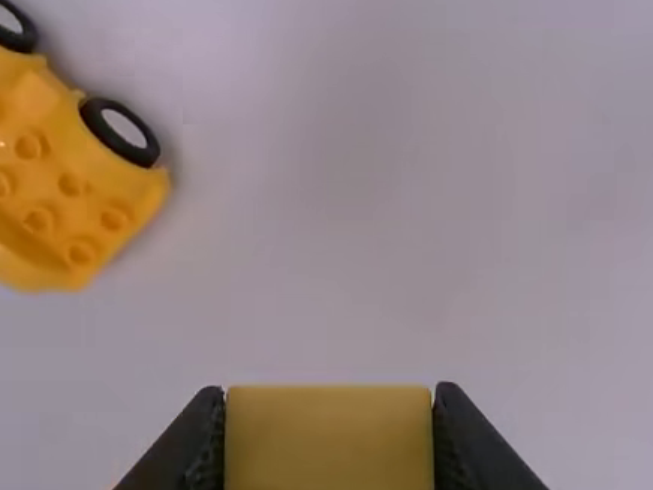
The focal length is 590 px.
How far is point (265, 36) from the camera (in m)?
0.183
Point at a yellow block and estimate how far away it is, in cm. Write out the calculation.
Location: (328, 465)
Endpoints: (225, 470), (432, 470)
Span in pixels = 432 - 225 = 207 px
Real span ≈ 3.0 cm
Depth = focal length * real span / span in pixels = 590 * 3.0 / 207 = 8.6 cm
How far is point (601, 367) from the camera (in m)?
0.221
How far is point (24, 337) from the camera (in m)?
0.218
